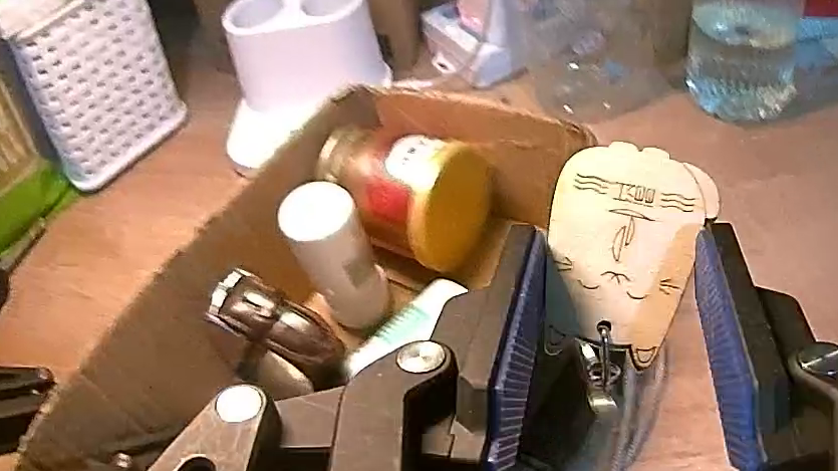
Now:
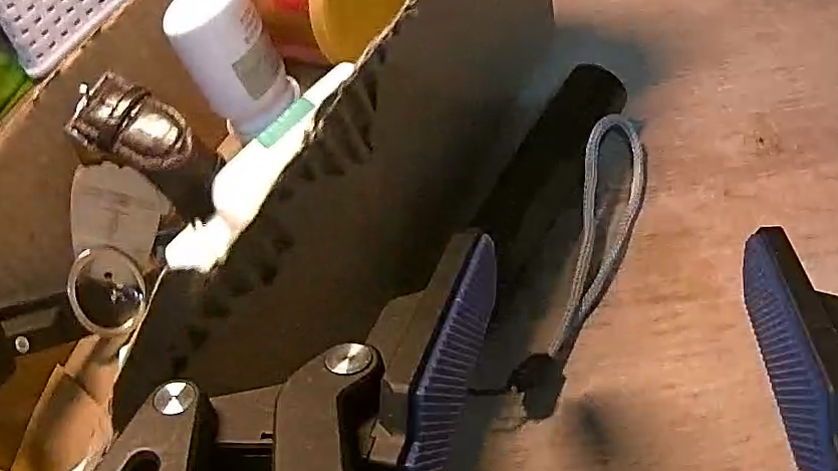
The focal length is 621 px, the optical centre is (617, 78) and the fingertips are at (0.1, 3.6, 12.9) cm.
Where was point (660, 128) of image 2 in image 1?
[676, 326]
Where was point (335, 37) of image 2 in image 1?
[431, 251]
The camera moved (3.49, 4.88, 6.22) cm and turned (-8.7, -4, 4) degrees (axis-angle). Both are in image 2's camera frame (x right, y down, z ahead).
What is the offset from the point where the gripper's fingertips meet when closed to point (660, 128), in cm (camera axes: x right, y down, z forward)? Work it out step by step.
Match in image 1: (676, 326)
Lens distortion: too large to triangulate
Estimated depth ~ 19.7 cm
Right of the camera = (x - centre x) * depth / focal length = (660 - 617) * 19.7 / 621 = 1.4 cm
Down from the camera = (y - centre y) * depth / focal length = (128 - 78) * 19.7 / 621 = 1.6 cm
Offset = (right, down, depth) - fingertips = (1.4, 1.6, 19.7) - (0.1, 3.6, 12.9) = (1.3, -2.0, 6.8) cm
Between the fingers? no
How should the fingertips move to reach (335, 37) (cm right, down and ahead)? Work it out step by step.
Match in image 1: (431, 251)
Lens distortion: large, but it mostly cancels out here
Without the rotation = (431, 251) rotated by (8.7, 4, -4) degrees = (491, 161)
Disparity in x = 491 - 335 = 156 px
Pixels from centre = 491 - 617 = -126 px
Depth = (focal length * move right - pixels from centre * move ahead) / disparity = (621 * 3.49 - (-126) * 6.22) / 156 = (2167.29 - (-783.72)) / 156 = 2951.01 / 156 = 18.9 cm
Right of the camera ~ -9.3 cm
Down from the camera ~ -1.3 cm
Offset = (right, down, depth) - fingertips = (-9.3, -1.3, 18.9) - (0.1, 3.6, 12.9) = (-9.4, -4.9, 6.0) cm
Between the fingers? no
